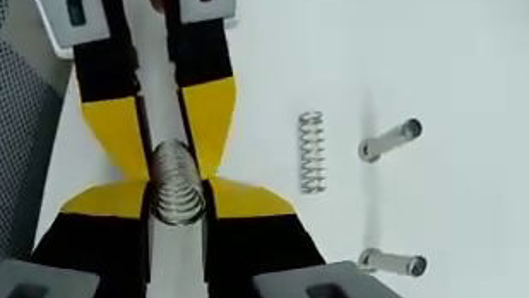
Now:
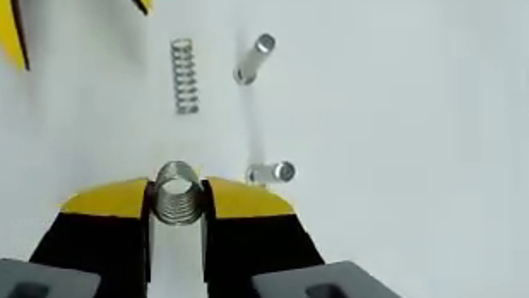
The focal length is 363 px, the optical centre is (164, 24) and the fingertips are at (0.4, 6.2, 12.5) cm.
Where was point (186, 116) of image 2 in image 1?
[311, 195]
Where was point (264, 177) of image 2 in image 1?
[385, 264]
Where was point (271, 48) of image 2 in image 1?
[416, 135]
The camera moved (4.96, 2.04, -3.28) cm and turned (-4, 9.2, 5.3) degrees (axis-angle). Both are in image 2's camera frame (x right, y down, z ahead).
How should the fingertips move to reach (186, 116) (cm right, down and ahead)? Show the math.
Match in image 1: (311, 195)
Lens distortion: too large to triangulate
Depth by eye ~ 24.3 cm
Right of the camera = (x - centre x) * depth / focal length = (186 - 164) * 24.3 / 363 = 1.5 cm
Down from the camera = (y - centre y) * depth / focal length = (116 - 24) * 24.3 / 363 = 6.2 cm
From the fingertips = (right, down, depth) - fingertips = (1.5, 6.2, 24.3) - (0.4, 6.2, 12.5) = (1.1, 0.0, 11.8) cm
Would closing now pinch that exact spot? no
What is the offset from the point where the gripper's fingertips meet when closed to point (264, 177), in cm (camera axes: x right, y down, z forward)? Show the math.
Match in image 1: (385, 264)
Lens distortion: too large to triangulate
Depth by eye ~ 19.2 cm
Right of the camera ~ 5.8 cm
Down from the camera ~ 8.9 cm
From the fingertips = (right, down, depth) - fingertips = (5.8, 8.9, 19.2) - (0.4, 6.2, 12.5) = (5.4, 2.7, 6.7) cm
Would closing now pinch that exact spot? no
